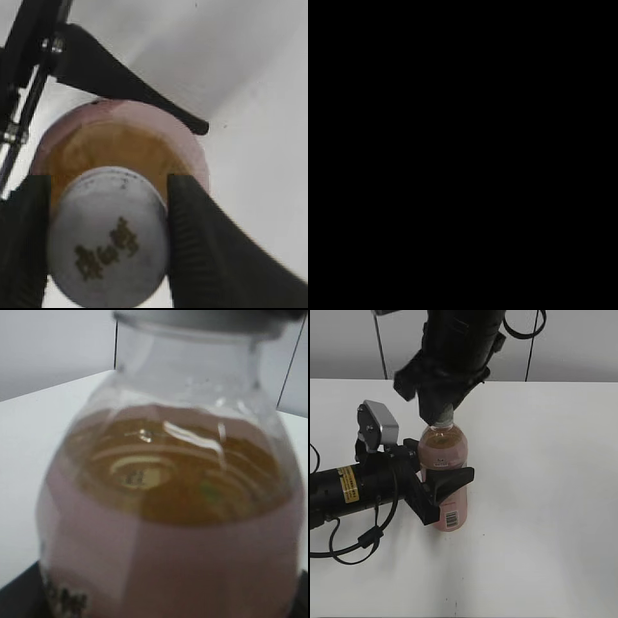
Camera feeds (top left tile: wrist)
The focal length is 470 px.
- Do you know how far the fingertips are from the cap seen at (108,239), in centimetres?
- 2.1 cm
